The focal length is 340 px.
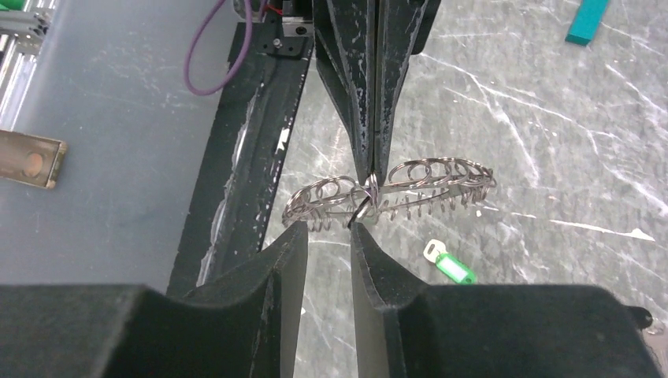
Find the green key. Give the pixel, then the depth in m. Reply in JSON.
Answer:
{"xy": [449, 265], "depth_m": 0.390}

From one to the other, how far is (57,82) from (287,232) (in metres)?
0.675

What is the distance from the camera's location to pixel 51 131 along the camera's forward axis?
0.563 metres

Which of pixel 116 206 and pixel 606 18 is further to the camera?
pixel 116 206

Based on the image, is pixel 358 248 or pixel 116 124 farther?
pixel 116 124

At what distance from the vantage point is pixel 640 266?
14.07 inches

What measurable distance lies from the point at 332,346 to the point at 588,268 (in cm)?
30.0

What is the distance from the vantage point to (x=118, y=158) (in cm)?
52.2

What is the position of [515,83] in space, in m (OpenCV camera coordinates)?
(0.216, -0.128, 0.418)

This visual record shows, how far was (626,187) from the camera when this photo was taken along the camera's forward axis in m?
0.373

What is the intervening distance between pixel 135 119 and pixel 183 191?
15.4 centimetres

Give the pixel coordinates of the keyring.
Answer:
[429,187]

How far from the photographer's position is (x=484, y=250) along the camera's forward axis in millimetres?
393

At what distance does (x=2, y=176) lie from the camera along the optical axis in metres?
0.554

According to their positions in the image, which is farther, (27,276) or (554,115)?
(27,276)

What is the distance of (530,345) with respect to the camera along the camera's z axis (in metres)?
0.030

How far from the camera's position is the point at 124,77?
1.796ft

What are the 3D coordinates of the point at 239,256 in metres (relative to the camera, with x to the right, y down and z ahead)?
(-0.134, 0.092, 0.454)

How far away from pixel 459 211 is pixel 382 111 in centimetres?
29.5
